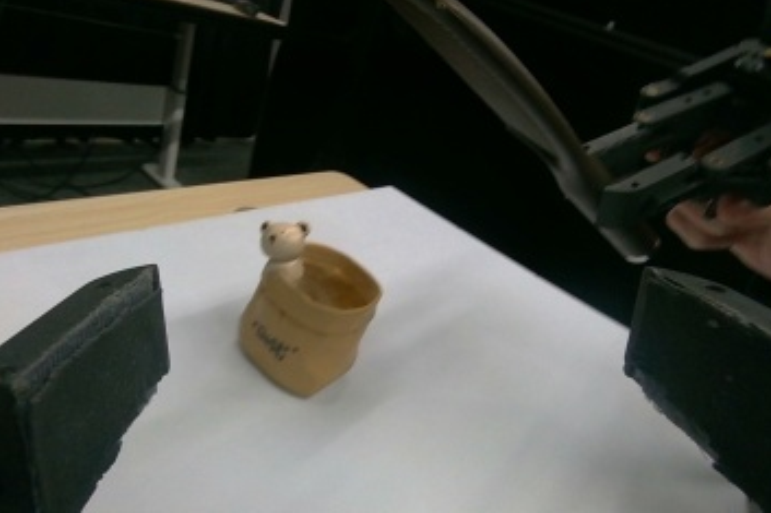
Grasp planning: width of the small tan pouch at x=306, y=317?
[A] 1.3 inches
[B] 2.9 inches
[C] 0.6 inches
[B] 2.9 inches
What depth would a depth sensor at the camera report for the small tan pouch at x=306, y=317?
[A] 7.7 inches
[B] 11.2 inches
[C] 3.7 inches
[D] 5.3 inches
[B] 11.2 inches
